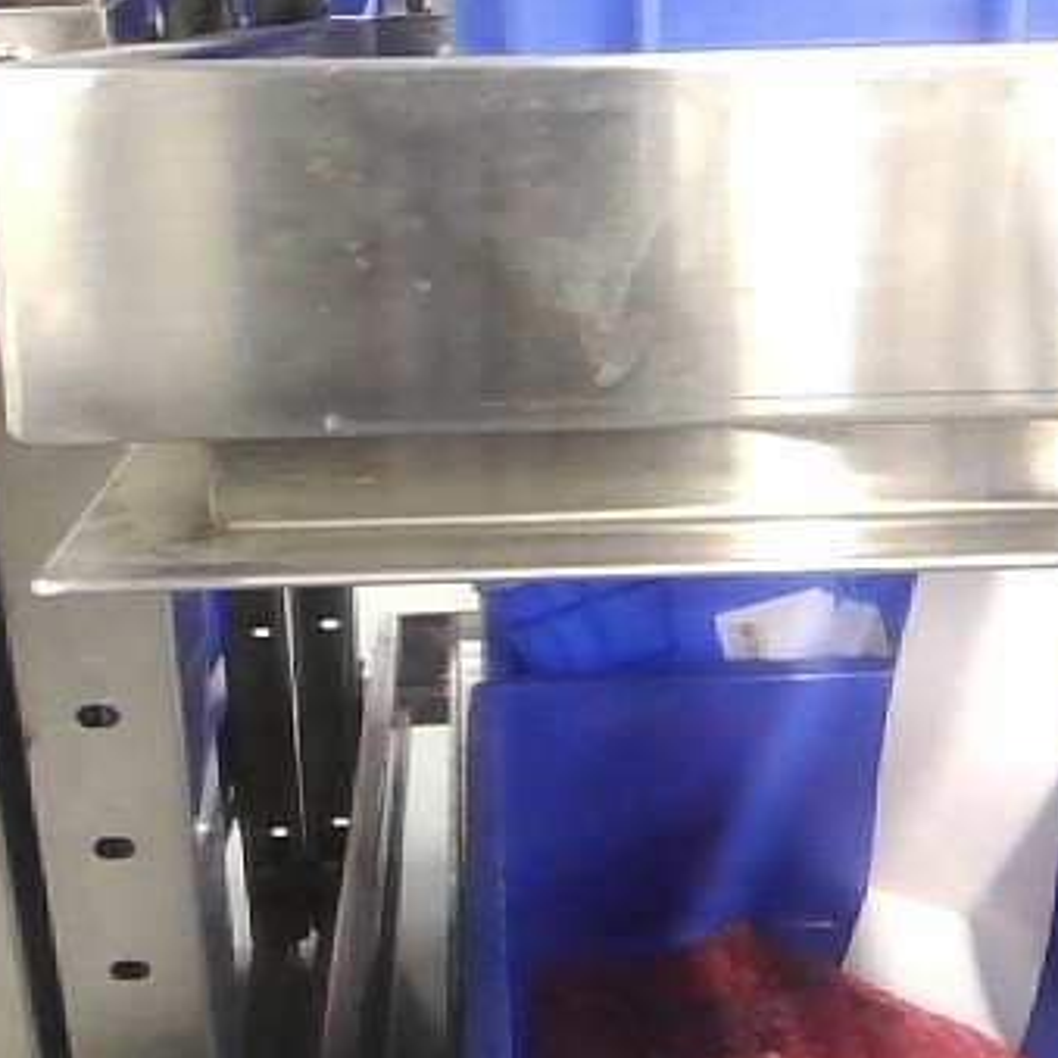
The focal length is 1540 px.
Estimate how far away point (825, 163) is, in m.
0.280
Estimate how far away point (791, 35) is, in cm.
28.7
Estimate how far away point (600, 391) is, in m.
0.289
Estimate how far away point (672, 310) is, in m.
0.285
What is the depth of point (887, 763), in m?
0.900
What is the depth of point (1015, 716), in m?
0.860
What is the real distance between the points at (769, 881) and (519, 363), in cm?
72.5
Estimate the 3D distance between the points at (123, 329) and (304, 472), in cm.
5.6
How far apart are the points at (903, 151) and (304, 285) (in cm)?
11.2
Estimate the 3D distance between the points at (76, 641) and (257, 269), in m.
0.216
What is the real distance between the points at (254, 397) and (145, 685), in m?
0.205
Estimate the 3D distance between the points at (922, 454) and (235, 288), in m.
0.148
